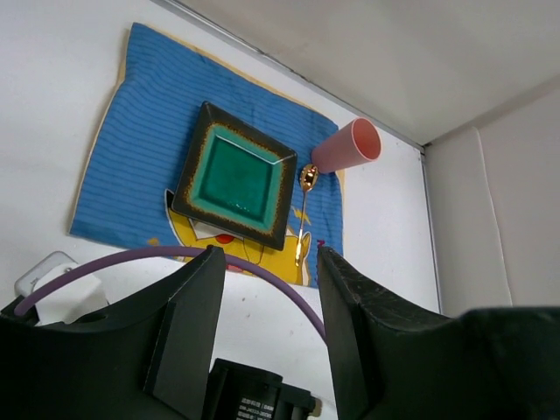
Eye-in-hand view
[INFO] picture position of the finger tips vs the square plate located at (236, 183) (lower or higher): Lower.
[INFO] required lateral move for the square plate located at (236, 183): Left.
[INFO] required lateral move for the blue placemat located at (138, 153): Left.
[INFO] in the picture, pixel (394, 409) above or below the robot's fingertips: Below.
